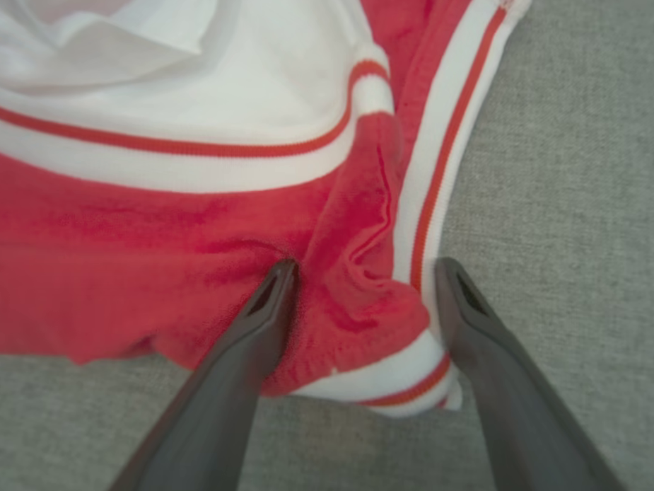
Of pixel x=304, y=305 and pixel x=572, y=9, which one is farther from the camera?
pixel x=572, y=9
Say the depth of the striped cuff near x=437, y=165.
0.099 m
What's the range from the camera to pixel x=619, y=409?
0.082 m
